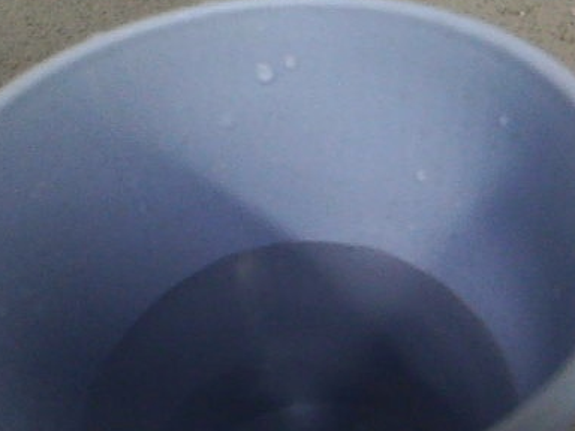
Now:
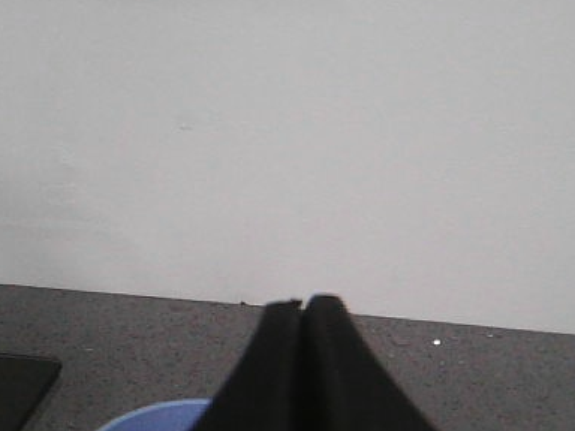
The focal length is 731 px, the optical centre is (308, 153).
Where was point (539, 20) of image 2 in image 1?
out of view
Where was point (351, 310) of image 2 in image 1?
out of view
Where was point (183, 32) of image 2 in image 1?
out of view
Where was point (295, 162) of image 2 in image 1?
out of view
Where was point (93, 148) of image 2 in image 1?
out of view
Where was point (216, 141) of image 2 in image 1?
out of view
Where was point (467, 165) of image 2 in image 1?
out of view
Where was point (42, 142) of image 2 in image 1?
out of view
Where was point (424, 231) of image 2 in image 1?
out of view
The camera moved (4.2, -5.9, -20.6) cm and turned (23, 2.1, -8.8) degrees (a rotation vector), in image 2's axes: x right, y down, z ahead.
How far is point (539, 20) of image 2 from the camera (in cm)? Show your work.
In image 1: out of view, so can't triangulate
Depth by eye ≈ 52.3 cm
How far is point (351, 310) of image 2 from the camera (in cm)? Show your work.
In image 1: out of view, so can't triangulate
Depth by eye ≈ 58.9 cm
